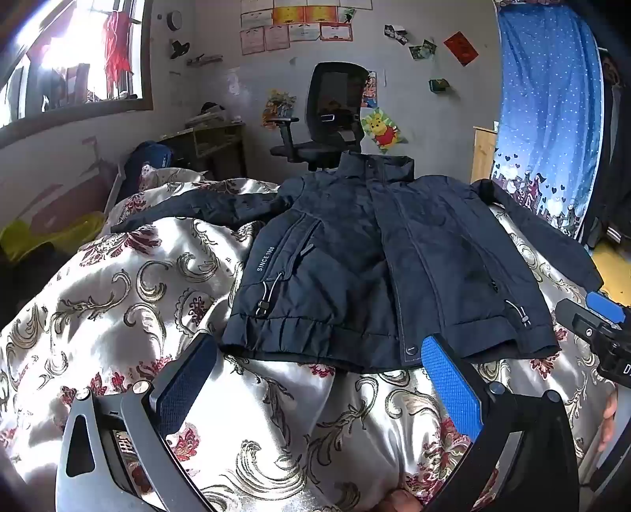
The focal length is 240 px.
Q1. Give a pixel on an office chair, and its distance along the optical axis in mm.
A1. (331, 114), 1106 millimeters

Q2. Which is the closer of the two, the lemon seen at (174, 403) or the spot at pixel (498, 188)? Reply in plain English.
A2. This photo doesn't show any lemon.

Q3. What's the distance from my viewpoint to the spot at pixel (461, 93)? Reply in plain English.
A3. The spot at pixel (461, 93) sits about 1580 millimeters away.

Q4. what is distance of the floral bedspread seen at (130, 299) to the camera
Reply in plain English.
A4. Maybe 218 millimeters.

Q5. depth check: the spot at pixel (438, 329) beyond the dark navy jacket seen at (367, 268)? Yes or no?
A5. no

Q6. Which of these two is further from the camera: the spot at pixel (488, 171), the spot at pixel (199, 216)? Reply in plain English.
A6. The spot at pixel (488, 171), by depth.

